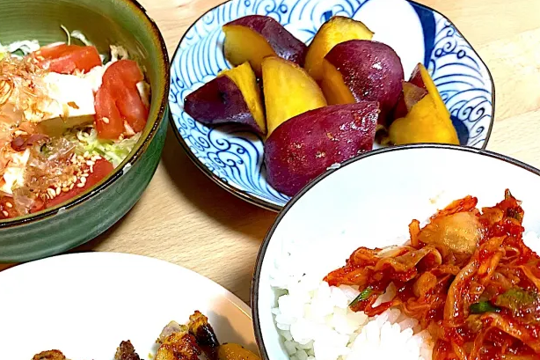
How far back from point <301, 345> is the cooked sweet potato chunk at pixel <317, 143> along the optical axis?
~60 millimetres.
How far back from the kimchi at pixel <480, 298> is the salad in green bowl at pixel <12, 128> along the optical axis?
~96 millimetres.
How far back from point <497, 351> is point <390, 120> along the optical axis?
~122 millimetres.
